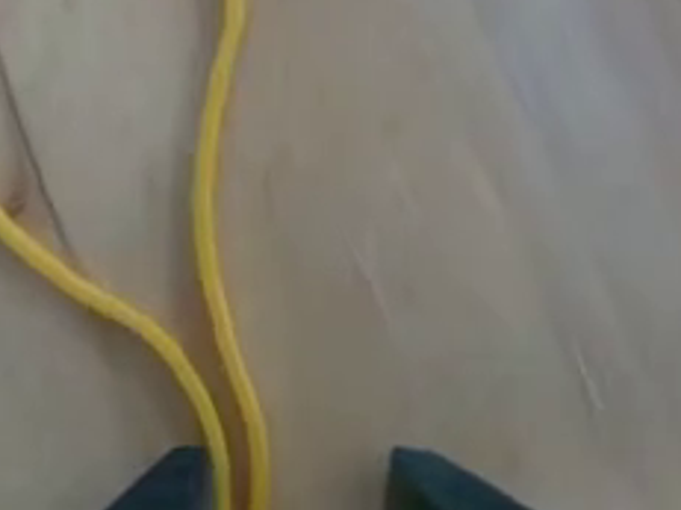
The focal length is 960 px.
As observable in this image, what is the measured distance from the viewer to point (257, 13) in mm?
87

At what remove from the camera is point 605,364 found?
0.091 meters

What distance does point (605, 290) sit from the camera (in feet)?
0.297

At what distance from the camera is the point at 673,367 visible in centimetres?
9.2

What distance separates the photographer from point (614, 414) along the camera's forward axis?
9.1cm

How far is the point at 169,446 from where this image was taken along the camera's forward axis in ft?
0.290

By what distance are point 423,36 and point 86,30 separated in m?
0.030

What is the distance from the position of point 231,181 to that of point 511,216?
1.00 inches

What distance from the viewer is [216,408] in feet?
0.291

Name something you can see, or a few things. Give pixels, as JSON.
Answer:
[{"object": "long yellow band", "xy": [84, 134]}]

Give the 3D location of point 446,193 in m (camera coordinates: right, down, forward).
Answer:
(0.009, -0.005, 0.089)

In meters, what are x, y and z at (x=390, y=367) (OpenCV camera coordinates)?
(0.004, 0.010, 0.089)

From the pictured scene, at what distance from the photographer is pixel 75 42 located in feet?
0.280
